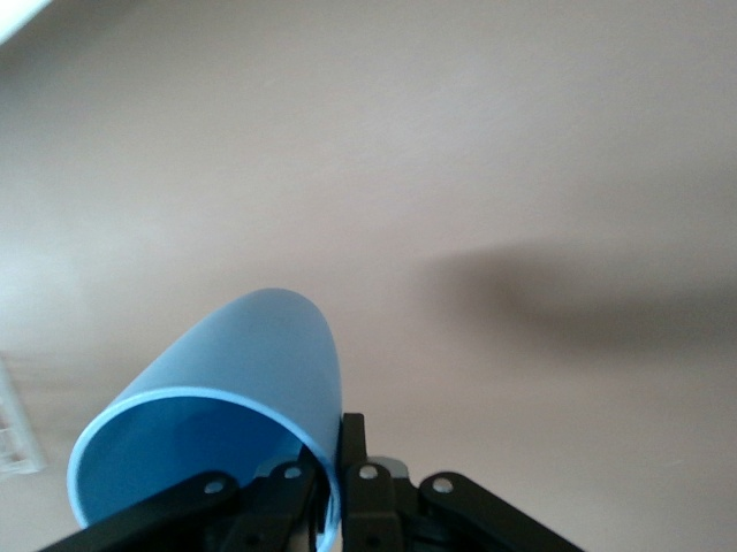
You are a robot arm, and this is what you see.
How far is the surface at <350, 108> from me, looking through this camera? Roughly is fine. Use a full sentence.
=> From the lens, the surface at <350, 108> is about 34 centimetres away.
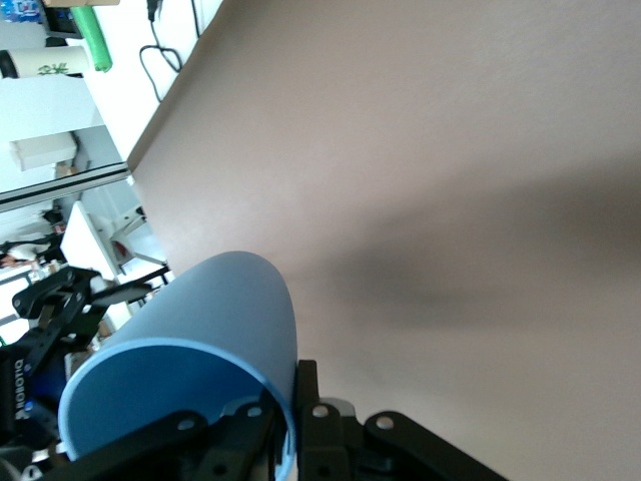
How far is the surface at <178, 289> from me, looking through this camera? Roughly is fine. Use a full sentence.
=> From the lens, the surface at <178, 289> is about 14 centimetres away.
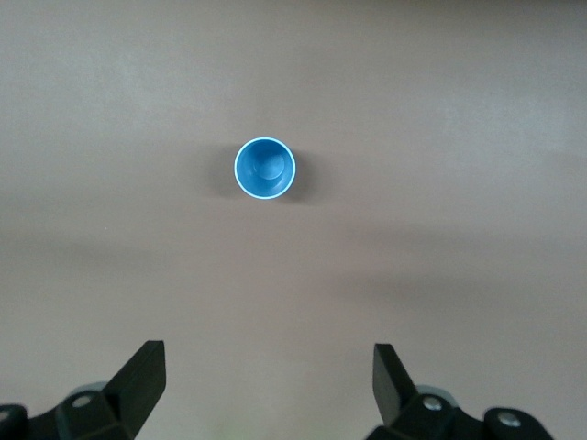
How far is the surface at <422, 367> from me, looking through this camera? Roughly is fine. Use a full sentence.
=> From the lens, the surface at <422, 367> is about 63 centimetres away.
